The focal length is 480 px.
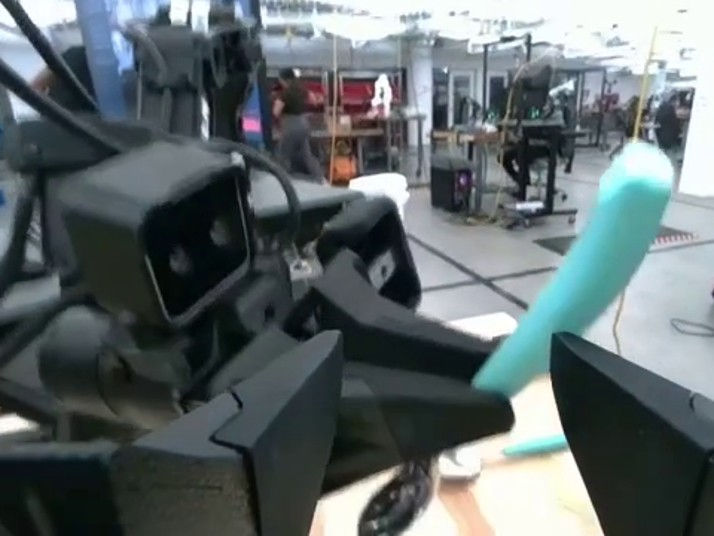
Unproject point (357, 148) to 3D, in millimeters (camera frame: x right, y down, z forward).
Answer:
(23, -1381, 5592)

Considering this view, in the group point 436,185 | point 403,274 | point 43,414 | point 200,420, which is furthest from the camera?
point 436,185

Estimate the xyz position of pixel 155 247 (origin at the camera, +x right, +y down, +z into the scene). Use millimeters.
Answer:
(-59, -6, 147)

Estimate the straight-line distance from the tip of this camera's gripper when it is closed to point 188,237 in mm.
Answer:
93

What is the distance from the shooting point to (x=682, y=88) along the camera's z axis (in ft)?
16.609

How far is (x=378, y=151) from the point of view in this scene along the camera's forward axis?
18.549ft

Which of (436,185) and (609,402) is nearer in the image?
(609,402)

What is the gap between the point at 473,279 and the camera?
335.5 centimetres

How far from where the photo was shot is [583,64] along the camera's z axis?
5123 millimetres

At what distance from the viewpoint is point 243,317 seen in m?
0.171

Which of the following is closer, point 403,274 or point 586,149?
point 403,274

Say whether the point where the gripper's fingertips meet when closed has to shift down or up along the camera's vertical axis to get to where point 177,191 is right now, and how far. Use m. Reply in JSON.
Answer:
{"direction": "up", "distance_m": 0.042}

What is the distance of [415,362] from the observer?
15.7cm

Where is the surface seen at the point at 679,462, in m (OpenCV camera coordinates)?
(0.043, 0.026, 0.059)

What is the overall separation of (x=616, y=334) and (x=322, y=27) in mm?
4481

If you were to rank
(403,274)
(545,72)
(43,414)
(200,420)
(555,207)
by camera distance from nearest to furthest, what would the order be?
(200,420) < (403,274) < (43,414) < (545,72) < (555,207)

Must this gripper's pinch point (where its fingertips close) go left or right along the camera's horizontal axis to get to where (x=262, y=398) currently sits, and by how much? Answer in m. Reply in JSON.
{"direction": "left", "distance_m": 0.035}

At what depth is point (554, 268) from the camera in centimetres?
344.7

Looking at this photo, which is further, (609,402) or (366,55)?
(366,55)

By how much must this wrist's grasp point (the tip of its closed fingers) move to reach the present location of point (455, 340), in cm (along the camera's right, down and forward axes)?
(1.0, 0.4, 4.2)

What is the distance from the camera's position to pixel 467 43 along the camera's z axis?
5.275m

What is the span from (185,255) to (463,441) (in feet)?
0.334

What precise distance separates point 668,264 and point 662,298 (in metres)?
0.713

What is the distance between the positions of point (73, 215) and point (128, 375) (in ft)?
0.220

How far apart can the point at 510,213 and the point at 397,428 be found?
472.2 centimetres

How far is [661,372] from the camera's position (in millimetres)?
2074

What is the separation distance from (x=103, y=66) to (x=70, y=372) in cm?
124.2
